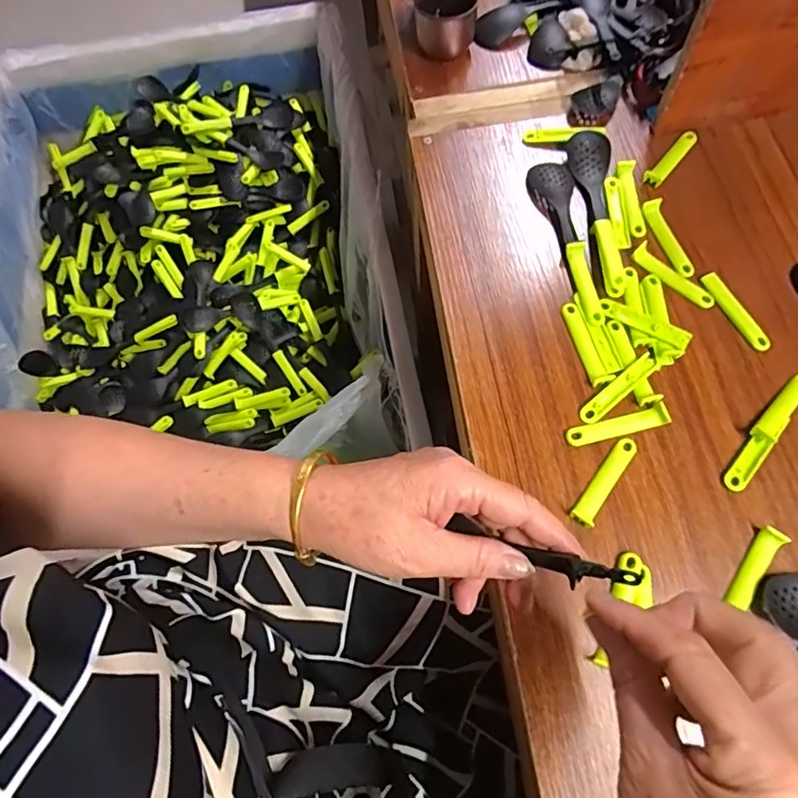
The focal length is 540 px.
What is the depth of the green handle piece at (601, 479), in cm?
39.8
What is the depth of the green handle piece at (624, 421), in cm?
41.3
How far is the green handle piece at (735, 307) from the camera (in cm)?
44.6
